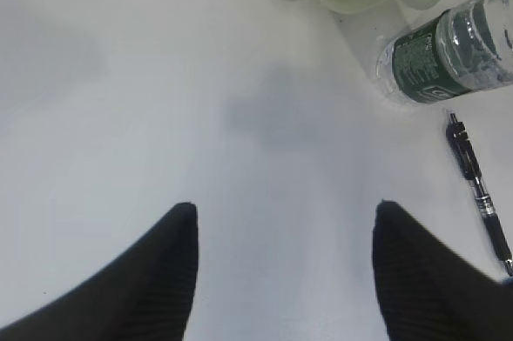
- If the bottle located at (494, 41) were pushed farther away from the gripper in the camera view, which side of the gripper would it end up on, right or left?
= right
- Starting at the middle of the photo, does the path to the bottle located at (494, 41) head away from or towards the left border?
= away from
